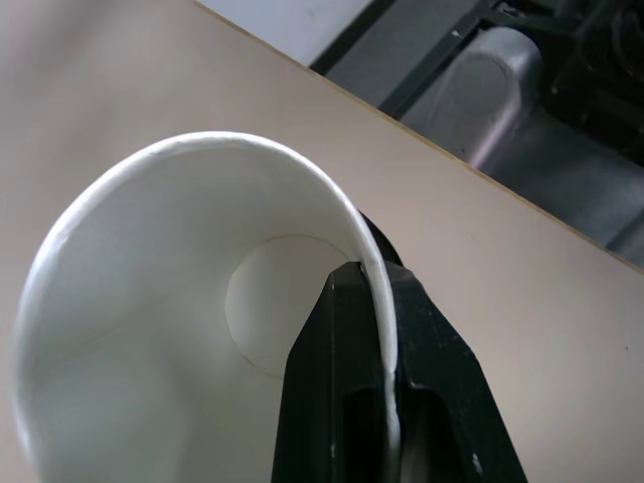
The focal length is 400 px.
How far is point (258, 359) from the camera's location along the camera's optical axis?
0.135m

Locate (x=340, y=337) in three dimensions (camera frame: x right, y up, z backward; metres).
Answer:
(0.003, -0.015, -0.062)

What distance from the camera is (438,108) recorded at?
0.404 m

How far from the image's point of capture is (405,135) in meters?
0.267

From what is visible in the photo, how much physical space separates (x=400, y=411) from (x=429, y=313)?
0.054ft

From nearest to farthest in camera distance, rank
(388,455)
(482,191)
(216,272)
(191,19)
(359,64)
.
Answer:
(388,455), (216,272), (482,191), (191,19), (359,64)

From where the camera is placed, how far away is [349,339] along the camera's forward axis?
62mm

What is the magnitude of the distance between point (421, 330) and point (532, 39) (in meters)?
0.404

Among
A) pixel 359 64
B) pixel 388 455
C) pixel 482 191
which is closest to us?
pixel 388 455

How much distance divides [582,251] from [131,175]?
9.26 inches

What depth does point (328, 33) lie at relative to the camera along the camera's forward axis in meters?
0.917

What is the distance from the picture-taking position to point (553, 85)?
386mm

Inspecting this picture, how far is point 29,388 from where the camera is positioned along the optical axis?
69 mm

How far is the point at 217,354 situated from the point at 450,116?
356 millimetres

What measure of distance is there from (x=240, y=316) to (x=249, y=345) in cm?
1.0

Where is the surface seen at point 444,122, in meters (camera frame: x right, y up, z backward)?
(0.125, 0.124, -0.405)

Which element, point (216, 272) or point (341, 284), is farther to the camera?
point (216, 272)

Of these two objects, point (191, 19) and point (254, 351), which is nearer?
point (254, 351)

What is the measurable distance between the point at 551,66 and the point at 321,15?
67.7 cm

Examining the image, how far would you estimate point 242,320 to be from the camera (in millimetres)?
137

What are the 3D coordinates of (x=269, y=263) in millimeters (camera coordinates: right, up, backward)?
(-18, -7, -137)

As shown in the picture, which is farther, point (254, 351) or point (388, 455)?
point (254, 351)

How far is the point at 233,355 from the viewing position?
132 millimetres
